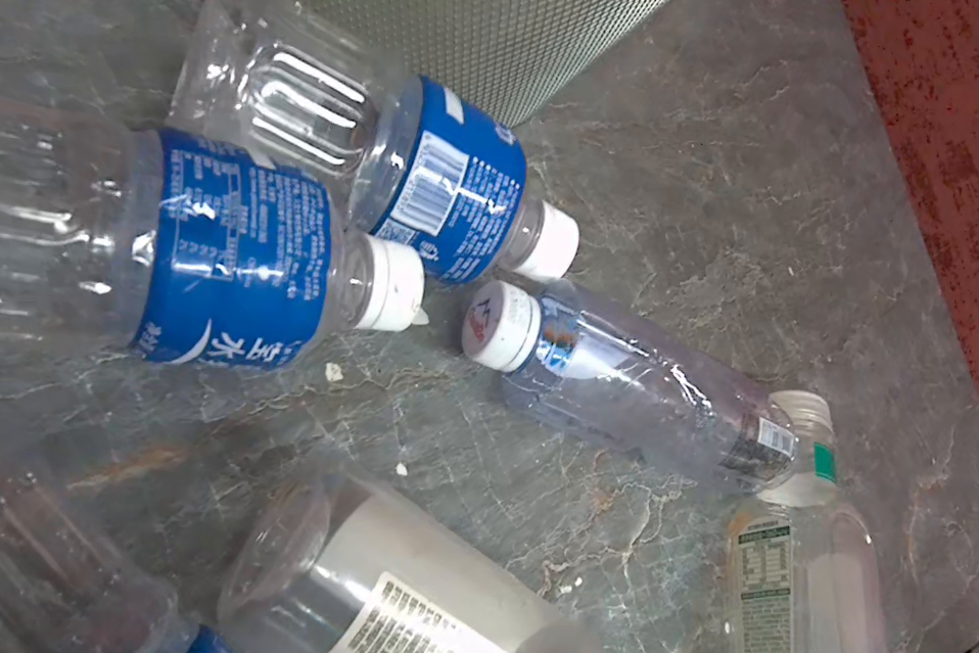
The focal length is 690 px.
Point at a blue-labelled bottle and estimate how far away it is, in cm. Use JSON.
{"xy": [285, 87], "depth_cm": 21.4}
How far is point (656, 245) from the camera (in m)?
0.410
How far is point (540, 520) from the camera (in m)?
0.300
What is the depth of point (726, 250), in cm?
45.5
